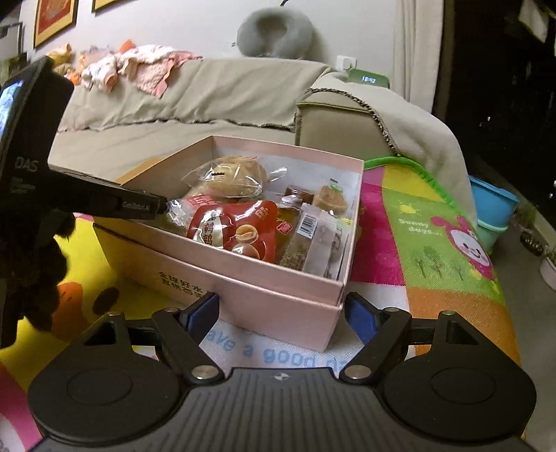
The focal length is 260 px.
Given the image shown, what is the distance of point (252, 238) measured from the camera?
176 mm

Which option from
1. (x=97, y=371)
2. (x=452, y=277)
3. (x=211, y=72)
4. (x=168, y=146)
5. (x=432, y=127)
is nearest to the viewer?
(x=97, y=371)

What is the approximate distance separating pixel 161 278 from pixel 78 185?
89mm

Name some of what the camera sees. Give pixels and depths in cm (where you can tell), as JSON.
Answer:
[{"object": "small round sweet", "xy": [331, 200], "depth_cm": 26.0}, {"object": "sofa", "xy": [215, 97], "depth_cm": 90.1}, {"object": "clear-wrapped bun", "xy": [229, 175]}, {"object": "bright play mat", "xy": [434, 243], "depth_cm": 26.6}, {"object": "red pouch", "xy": [240, 226], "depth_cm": 18.1}]

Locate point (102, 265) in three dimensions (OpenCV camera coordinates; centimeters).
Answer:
(-17.3, 3.0, 20.4)

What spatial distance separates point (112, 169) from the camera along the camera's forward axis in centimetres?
56.4

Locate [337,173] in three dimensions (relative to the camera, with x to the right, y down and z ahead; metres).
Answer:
(0.062, -0.069, 0.286)

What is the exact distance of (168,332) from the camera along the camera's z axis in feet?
0.24

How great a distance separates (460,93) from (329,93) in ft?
1.58

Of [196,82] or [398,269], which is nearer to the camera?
[398,269]

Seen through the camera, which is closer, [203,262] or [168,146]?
[203,262]

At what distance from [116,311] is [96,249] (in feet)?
0.31

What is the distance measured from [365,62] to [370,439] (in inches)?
49.13

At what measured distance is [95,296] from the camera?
0.17 m

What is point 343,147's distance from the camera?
35.6 centimetres

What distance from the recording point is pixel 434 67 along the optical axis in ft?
1.63

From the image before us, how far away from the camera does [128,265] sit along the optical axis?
18.1 cm

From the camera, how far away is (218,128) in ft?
2.66
